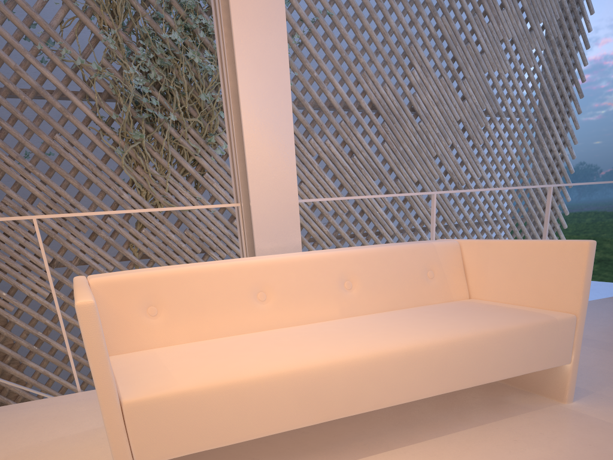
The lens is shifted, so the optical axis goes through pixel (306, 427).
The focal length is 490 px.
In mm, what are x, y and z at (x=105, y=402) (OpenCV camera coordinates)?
(-288, -37, 705)

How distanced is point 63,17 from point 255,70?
68.7 inches

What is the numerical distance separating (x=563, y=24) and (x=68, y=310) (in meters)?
4.44

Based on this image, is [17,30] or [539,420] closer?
[539,420]

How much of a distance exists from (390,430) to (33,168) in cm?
237

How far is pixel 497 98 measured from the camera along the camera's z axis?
373 centimetres

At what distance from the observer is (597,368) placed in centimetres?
134

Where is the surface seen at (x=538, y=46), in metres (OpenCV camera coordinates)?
(1.75, -2.87, 3.71)

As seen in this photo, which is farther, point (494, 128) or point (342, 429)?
point (494, 128)

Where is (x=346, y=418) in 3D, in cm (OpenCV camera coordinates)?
(9, -2, 113)

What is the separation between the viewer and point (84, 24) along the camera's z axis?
7.78 feet

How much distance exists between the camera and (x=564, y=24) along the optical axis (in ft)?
12.4

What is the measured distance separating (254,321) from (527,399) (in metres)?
0.66

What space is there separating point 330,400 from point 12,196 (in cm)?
237

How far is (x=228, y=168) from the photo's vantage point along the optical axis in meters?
2.84

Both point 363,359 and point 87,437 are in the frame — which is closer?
point 363,359

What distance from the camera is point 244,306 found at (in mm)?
1094

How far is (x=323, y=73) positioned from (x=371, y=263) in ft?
12.9

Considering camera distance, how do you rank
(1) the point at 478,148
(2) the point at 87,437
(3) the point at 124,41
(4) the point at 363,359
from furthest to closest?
(1) the point at 478,148 → (3) the point at 124,41 → (2) the point at 87,437 → (4) the point at 363,359

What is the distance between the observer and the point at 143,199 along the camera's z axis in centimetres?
268

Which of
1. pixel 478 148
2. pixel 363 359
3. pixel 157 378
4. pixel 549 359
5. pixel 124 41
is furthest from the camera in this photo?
pixel 478 148

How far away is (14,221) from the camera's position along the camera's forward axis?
8.08 feet

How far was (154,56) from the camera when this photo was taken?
252 cm
